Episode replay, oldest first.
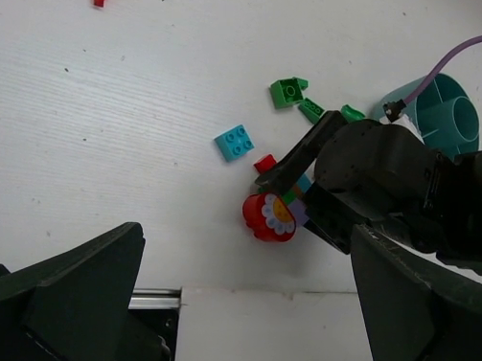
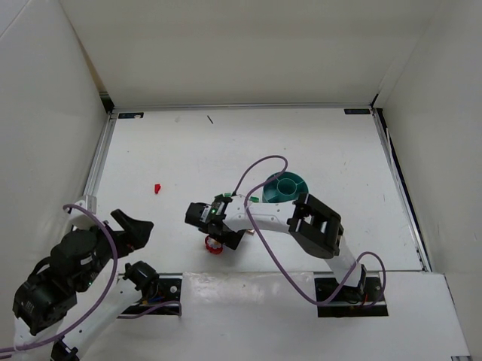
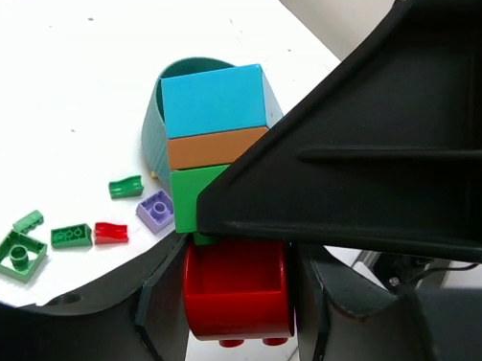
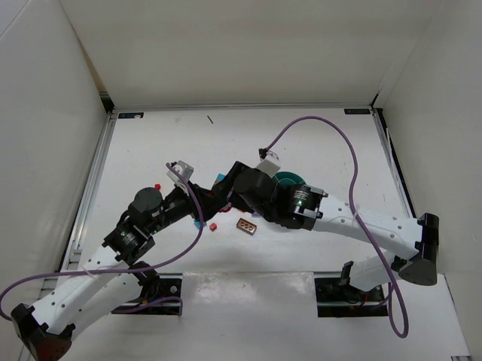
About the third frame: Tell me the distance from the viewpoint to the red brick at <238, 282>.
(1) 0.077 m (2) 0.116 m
2

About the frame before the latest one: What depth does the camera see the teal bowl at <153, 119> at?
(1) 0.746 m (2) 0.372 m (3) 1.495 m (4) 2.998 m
2

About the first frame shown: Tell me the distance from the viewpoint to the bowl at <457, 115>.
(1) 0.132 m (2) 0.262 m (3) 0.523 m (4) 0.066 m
3

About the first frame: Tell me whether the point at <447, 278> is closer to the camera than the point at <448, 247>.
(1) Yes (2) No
1

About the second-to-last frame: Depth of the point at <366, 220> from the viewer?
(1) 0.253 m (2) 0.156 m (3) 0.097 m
3

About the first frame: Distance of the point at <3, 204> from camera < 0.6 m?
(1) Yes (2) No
1

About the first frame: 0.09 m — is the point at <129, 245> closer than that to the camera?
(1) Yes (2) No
2

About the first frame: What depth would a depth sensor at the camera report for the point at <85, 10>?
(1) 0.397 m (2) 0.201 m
1

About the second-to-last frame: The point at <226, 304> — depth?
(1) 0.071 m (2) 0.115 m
2

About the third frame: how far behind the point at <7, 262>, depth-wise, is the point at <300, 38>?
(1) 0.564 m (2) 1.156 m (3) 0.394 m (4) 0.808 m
3

